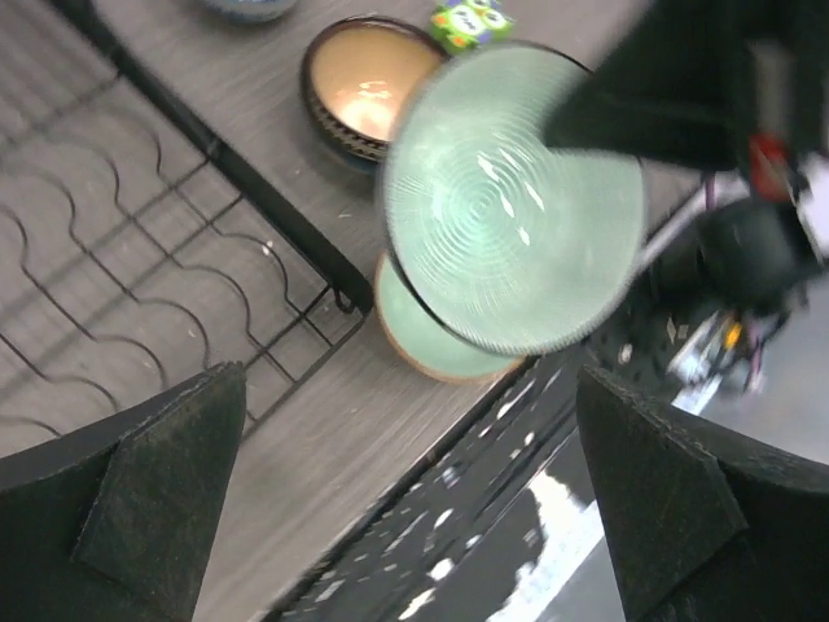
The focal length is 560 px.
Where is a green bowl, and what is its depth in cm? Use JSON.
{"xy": [516, 217], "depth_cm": 24.5}
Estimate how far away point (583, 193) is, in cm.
23.8
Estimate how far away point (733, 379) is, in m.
0.484
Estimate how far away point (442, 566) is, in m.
0.387
